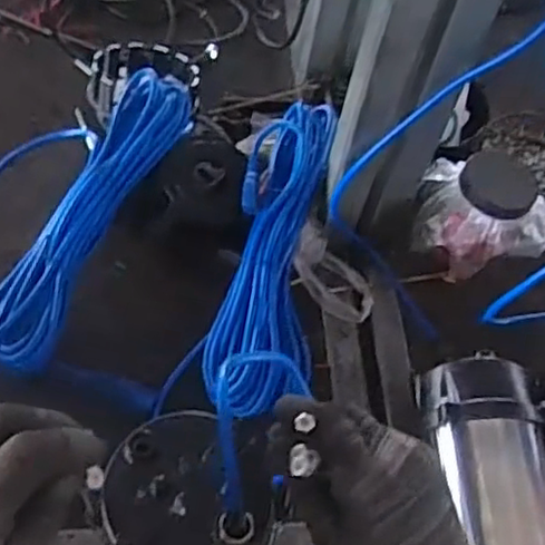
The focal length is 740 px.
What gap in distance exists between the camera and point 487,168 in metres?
0.83

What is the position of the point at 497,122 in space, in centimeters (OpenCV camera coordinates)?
(29.2, -19.5, 98.7)

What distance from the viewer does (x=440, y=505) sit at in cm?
40.8

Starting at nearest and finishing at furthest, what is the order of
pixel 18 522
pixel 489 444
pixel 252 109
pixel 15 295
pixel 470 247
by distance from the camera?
pixel 18 522, pixel 489 444, pixel 15 295, pixel 470 247, pixel 252 109

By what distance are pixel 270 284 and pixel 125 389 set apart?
7.43 inches

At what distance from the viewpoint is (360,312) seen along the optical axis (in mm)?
850

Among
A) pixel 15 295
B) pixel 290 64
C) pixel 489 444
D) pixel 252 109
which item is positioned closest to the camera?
pixel 489 444

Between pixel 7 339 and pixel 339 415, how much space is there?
1.511 ft

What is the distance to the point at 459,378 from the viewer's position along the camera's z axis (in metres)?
0.70

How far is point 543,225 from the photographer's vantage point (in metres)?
0.85

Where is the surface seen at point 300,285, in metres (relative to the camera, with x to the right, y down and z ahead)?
(0.032, 0.016, 0.857)

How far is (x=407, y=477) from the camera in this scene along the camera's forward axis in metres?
0.40

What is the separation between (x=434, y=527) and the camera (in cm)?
40.2

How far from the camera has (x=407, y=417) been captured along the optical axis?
0.75 metres

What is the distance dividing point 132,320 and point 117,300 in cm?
2.8

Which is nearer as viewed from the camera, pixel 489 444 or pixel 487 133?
pixel 489 444

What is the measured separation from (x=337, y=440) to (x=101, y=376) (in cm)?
42.3

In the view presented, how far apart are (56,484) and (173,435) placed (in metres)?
0.13

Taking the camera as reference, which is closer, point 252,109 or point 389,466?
point 389,466

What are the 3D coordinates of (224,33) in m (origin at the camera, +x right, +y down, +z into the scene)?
(-0.069, -0.340, 1.069)

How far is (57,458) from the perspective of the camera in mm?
351

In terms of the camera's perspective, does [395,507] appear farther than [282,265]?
No

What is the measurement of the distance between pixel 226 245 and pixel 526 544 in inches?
17.23
